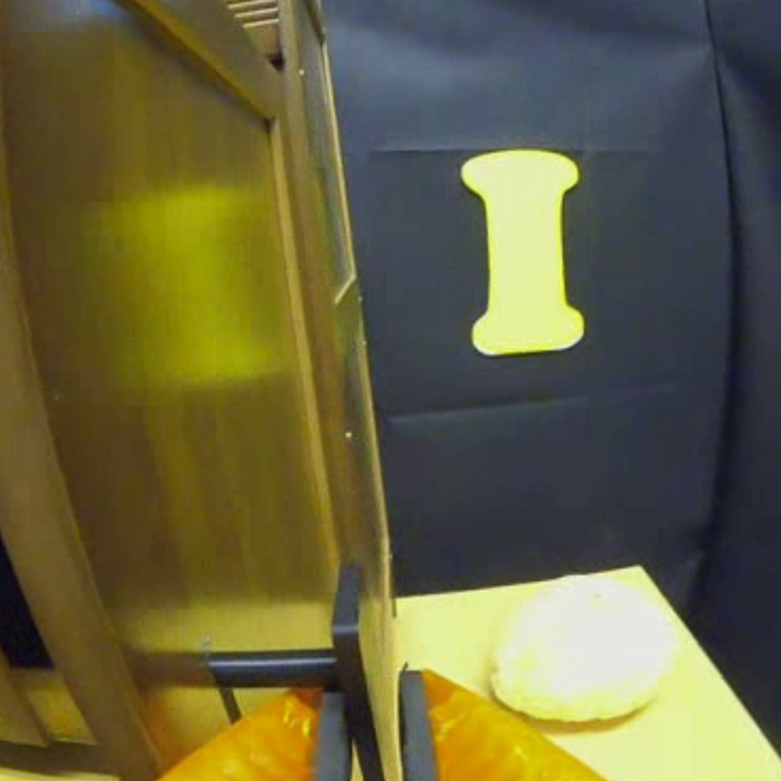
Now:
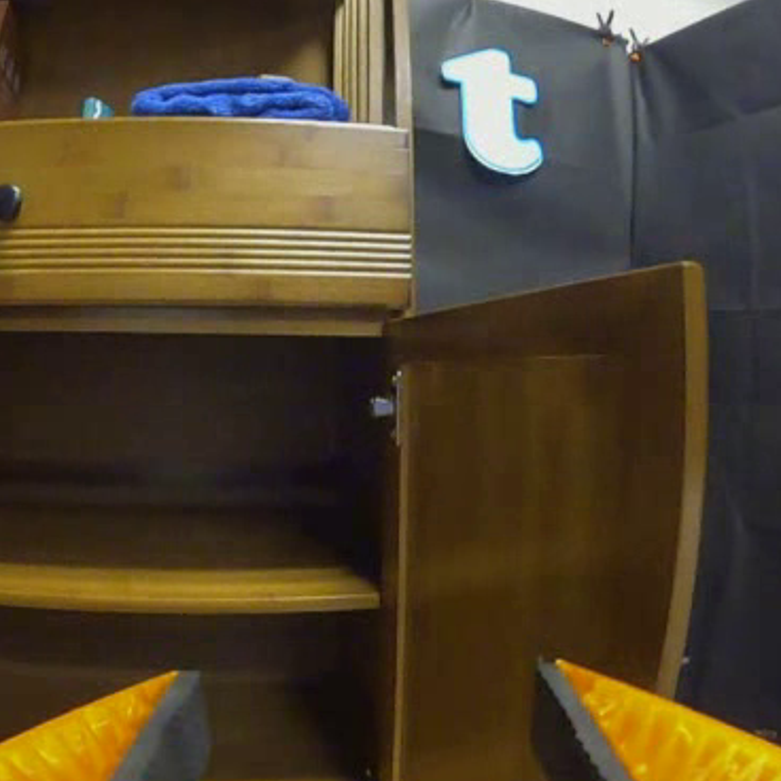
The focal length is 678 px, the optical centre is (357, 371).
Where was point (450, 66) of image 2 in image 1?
out of view
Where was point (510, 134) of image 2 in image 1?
out of view
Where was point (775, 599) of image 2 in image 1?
out of view
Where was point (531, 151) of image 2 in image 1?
out of view
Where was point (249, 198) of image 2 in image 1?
out of view
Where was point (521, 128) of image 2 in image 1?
out of view
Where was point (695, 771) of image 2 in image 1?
on the gripper
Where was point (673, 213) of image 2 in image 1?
out of view
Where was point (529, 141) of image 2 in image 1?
out of view
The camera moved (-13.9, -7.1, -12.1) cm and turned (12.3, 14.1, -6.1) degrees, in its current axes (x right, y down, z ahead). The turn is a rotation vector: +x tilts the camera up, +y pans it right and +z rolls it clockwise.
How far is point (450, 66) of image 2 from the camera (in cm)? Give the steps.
Same point in image 1: out of view, so can't triangulate
Estimated depth ≈ 107.2 cm
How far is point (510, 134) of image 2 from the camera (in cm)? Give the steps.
Same point in image 1: out of view, so can't triangulate
Estimated depth ≈ 109.2 cm
